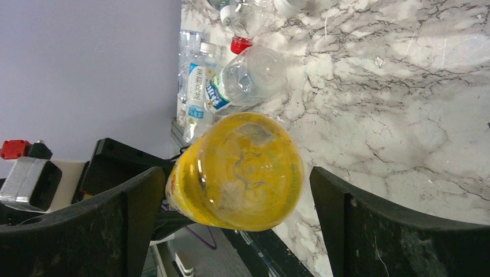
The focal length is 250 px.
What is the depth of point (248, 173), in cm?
13.1
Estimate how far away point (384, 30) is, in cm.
22.6
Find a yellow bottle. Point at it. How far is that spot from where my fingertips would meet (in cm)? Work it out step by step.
Where the fingertips would meet: at (235, 171), depth ≈ 14.9 cm
Yellow bottle: at (233, 187), depth ≈ 12.7 cm
Forward = object depth − fingertip depth = 12.7 − 14.9 = -2.2 cm
Right of the fingertips ≈ 0.0 cm
Down from the fingertips ≈ 0.6 cm
Total distance = √(forward² + right² + down²) = √((-2.2)² + 0.0² + 0.6²) = 2.3 cm
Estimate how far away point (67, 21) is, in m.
0.606
